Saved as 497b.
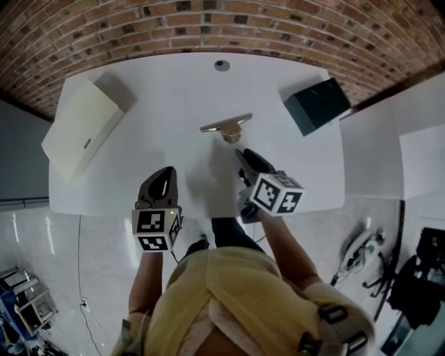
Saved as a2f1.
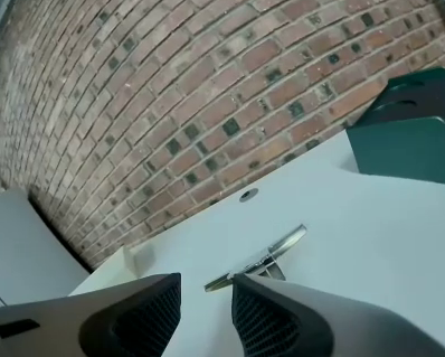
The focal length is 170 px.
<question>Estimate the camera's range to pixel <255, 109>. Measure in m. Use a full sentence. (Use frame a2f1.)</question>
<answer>The distance from the camera to pixel <255, 109> is 0.457 metres.</answer>
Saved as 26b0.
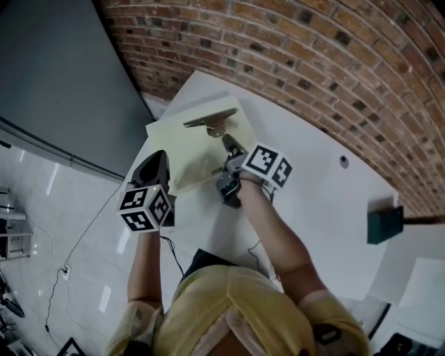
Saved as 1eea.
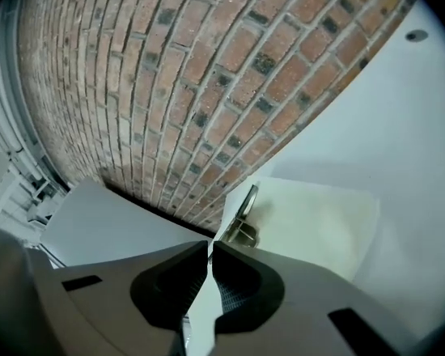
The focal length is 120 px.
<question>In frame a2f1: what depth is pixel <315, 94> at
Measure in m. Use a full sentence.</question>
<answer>From where the picture was taken, pixel <315, 94> is about 0.420 metres away.</answer>
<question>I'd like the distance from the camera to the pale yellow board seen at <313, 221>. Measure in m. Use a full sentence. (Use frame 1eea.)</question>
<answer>From the lens, the pale yellow board seen at <313, 221> is about 0.107 metres away.</answer>
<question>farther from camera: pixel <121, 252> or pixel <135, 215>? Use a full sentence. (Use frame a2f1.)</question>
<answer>Between pixel <121, 252> and pixel <135, 215>, the one lying at greater depth is pixel <135, 215>.</answer>
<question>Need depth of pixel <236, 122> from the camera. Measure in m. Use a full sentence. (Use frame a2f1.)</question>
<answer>The camera's distance to pixel <236, 122> comes out to 0.477 metres.</answer>
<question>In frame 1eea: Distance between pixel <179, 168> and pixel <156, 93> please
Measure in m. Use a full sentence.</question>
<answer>The segment joining pixel <179, 168> and pixel <156, 93> has a length of 0.270 metres.</answer>
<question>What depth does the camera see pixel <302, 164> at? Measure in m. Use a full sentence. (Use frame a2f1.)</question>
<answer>Looking through the camera, pixel <302, 164> is about 0.406 metres away.</answer>
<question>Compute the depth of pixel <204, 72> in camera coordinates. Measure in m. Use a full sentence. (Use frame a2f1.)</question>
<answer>The camera's distance to pixel <204, 72> comes out to 0.436 metres.</answer>
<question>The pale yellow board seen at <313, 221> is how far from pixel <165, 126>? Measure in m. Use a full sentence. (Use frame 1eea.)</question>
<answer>The straight-line distance between pixel <165, 126> and the pale yellow board seen at <313, 221> is 0.401 metres.</answer>
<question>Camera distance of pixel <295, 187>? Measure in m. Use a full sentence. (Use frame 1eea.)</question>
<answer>From the lens, pixel <295, 187> is about 0.148 metres away.</answer>
